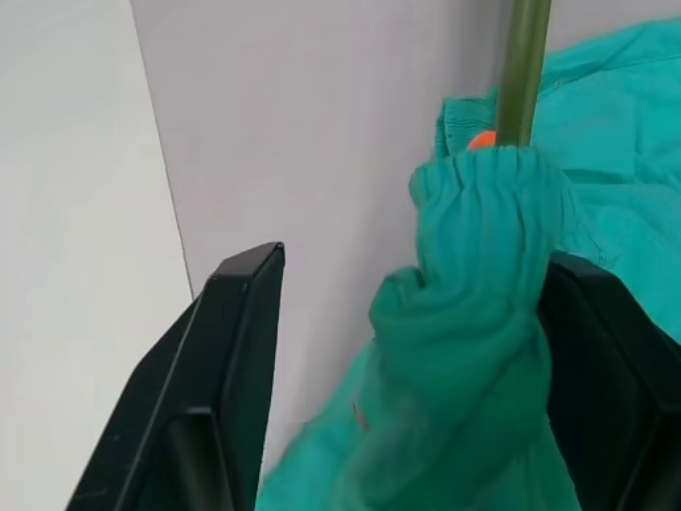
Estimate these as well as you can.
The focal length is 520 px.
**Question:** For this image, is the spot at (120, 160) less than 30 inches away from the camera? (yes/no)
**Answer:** yes

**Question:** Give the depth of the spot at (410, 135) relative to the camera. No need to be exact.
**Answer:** 31 centimetres

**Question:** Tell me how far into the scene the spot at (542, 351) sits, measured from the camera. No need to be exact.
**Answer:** 8 centimetres

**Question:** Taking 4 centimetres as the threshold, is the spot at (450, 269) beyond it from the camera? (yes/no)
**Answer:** yes

